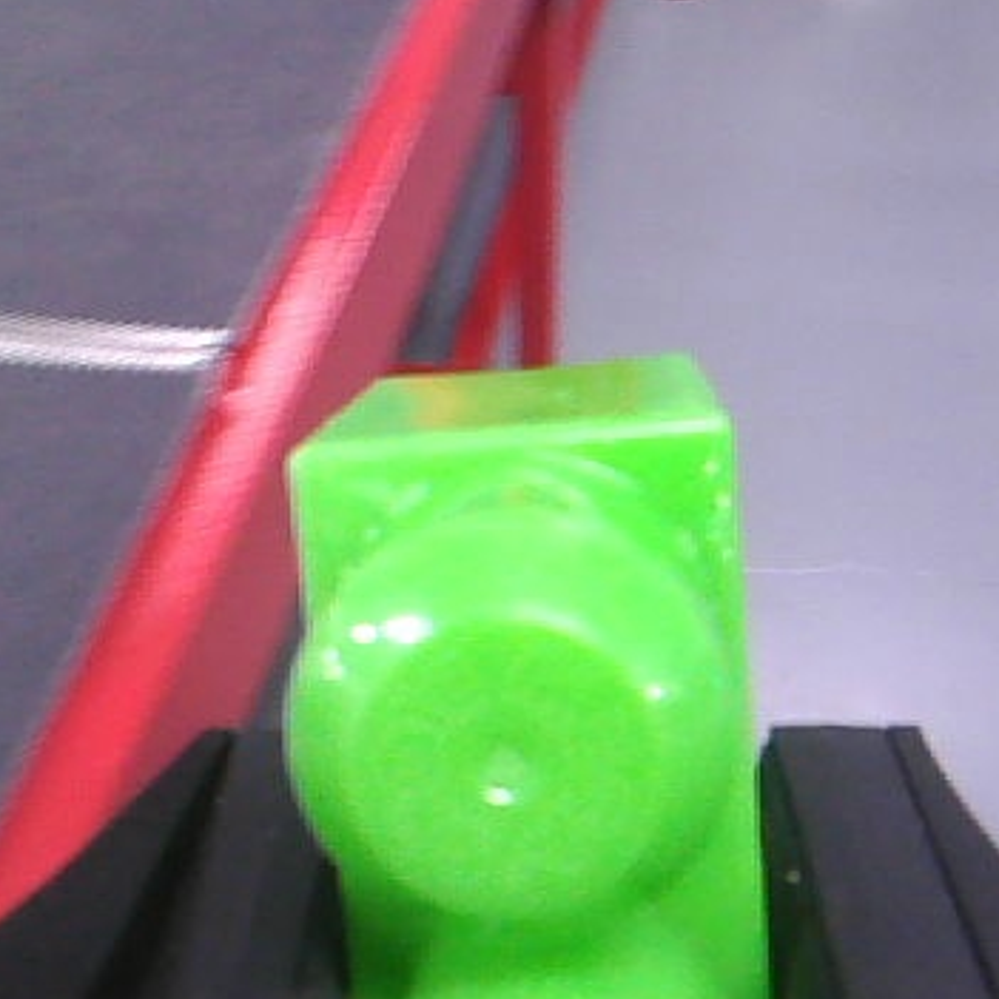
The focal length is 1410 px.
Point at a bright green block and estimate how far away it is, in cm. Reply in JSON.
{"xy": [522, 727], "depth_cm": 8.9}
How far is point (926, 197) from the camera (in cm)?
203.8
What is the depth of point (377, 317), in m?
0.746
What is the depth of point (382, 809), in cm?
9.1
